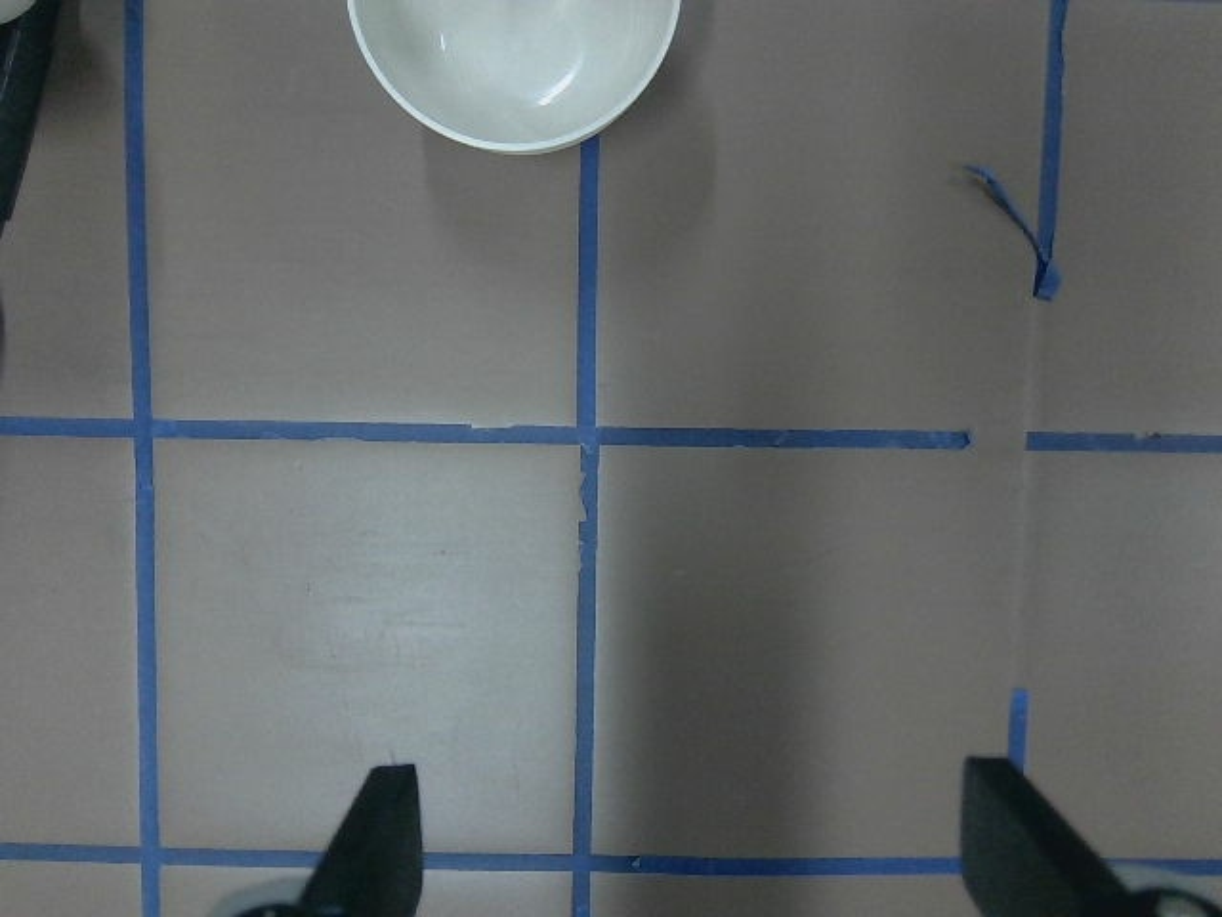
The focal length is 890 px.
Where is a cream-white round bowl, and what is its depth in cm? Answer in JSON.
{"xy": [503, 75], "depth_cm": 46.0}
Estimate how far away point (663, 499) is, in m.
0.484
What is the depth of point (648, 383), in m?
0.480
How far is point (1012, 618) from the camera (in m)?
0.489
